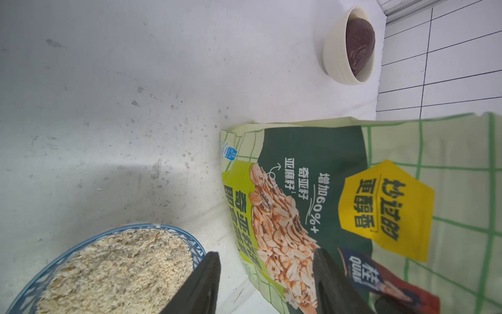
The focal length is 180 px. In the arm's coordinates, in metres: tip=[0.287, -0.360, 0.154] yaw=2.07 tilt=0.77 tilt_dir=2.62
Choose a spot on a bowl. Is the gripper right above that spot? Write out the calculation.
Bowl: at (333, 55)
Going straight down, the gripper lands at: (183, 197)
Offset right in the image: about 0.226 m
Offset up in the image: about 0.185 m
Image right, in the arm's axes = (cos(yaw), sin(yaw)) = (cos(2.07), sin(2.07)) = (-0.479, 0.878)
Image up, in the arm's axes = (-sin(yaw), cos(yaw)) = (-0.878, -0.479)
Move = offset right * image right + offset up * image up = 0.226 * (-0.479, 0.878) + 0.185 * (-0.878, -0.479) = (-0.271, 0.110) m
Target = tip + move = (0.287, -0.360) + (-0.271, 0.110) = (0.016, -0.250) m
Length of the move = sqrt((-0.271)^2 + 0.110^2) = 0.292 m
Lined up (within 0.02 m)? 0.292 >= 0.02, so no
